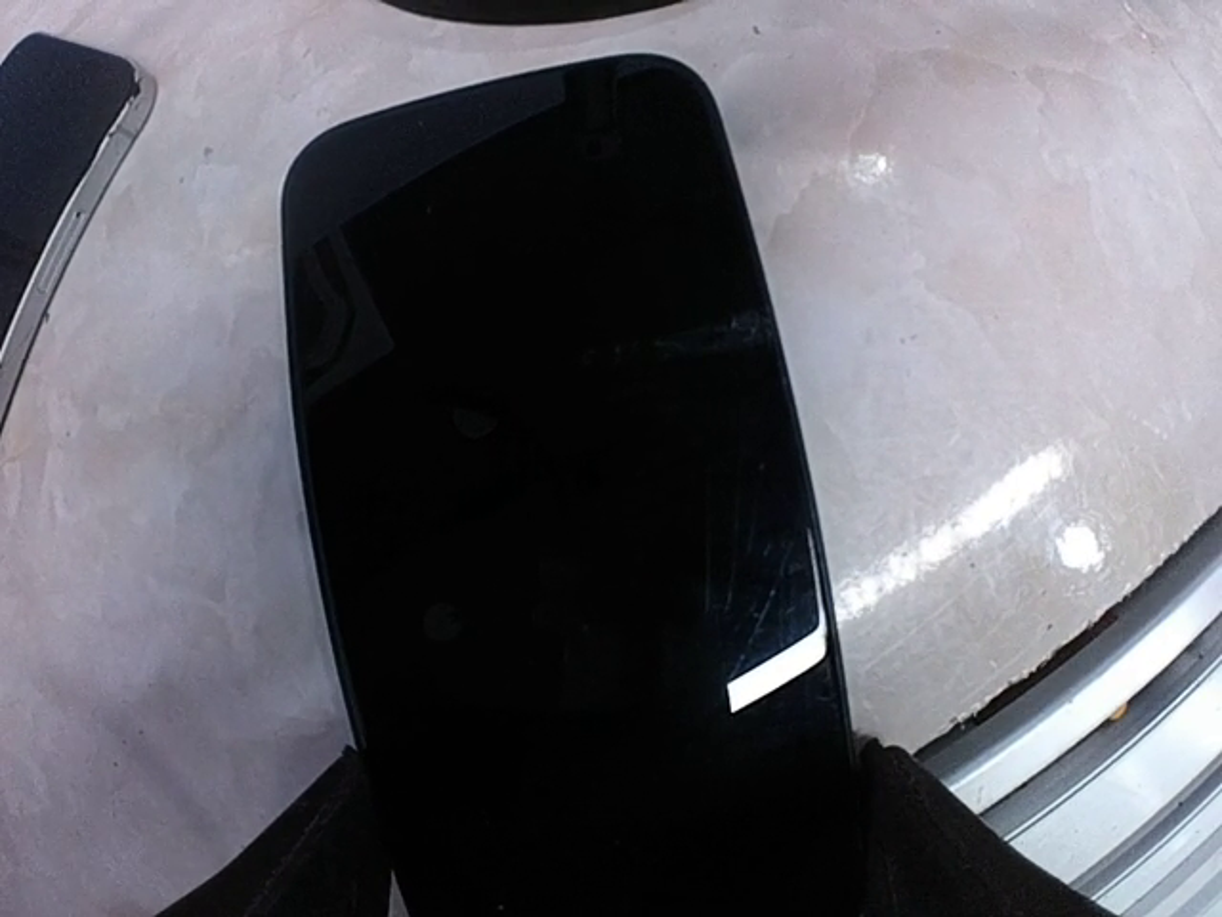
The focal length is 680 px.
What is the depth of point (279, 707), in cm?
9.9
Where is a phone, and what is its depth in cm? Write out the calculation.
Position in the image: (558, 478)
Endpoints: (317, 560), (806, 471)
Size in the image = √((806 − 317)² + (560 − 471)²) = 497 px
Actual size ≈ 7.1 cm
Depth = focal length × actual size ÷ size in the image = 680 × 7.1 ÷ 497 = 9.7 cm
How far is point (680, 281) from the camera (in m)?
0.09
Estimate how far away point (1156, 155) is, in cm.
9.5
